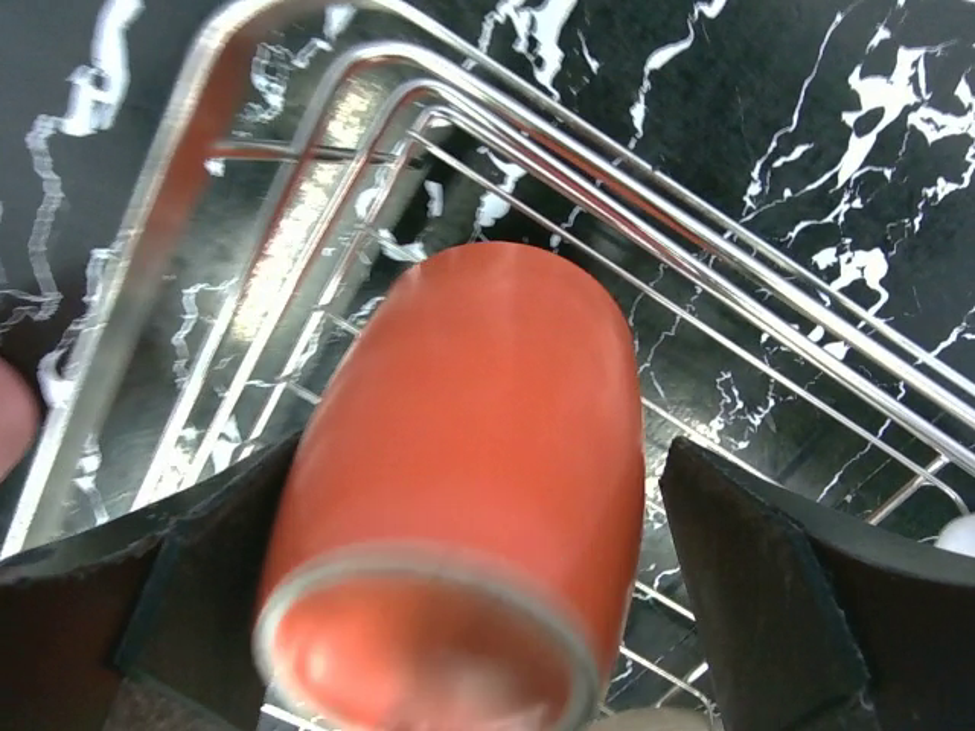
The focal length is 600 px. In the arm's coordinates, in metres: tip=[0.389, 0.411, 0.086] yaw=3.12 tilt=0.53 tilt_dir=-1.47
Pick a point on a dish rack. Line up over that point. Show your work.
Dish rack: at (448, 87)
Where the gripper would land: (486, 449)
Offset right in the image ≈ -0.015 m
Offset up in the image ≈ 0.090 m
Image right, in the arm's axes = (cos(yaw), sin(yaw)) = (cos(3.12), sin(3.12)) = (-1.000, 0.022)
Image up, in the arm's axes = (-sin(yaw), cos(yaw)) = (-0.022, -1.000)
Move = offset right · image right + offset up · image up = -0.015 · (-1.000, 0.022) + 0.090 · (-0.022, -1.000) = (0.013, -0.090) m
Goal = tip + move = (0.389, 0.411) + (0.013, -0.090) = (0.402, 0.321) m
Length of the move = √(0.013² + (-0.090)²) = 0.091 m
Lined up already (within 0.02 m)? 0.091 ≥ 0.02, so no
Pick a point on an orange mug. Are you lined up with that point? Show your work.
Orange mug: at (454, 544)
Where the gripper would land: (486, 449)
Offset right in the image ≈ 0.002 m
Offset up in the image ≈ 0.018 m (as if seen from straight overhead; perspective puts the point's pixel below the landing spot)
Image right, in the arm's axes = (cos(yaw), sin(yaw)) = (cos(3.12), sin(3.12)) = (-1.000, 0.022)
Image up, in the arm's axes = (-sin(yaw), cos(yaw)) = (-0.022, -1.000)
Move = offset right · image right + offset up · image up = 0.002 · (-1.000, 0.022) + 0.018 · (-0.022, -1.000) = (-0.002, -0.018) m
Goal = tip + move = (0.389, 0.411) + (-0.002, -0.018) = (0.387, 0.393) m
Length of the move = √((-0.002)² + (-0.018)²) = 0.018 m
Lined up (within 0.02 m)? 0.018 < 0.02, so yes
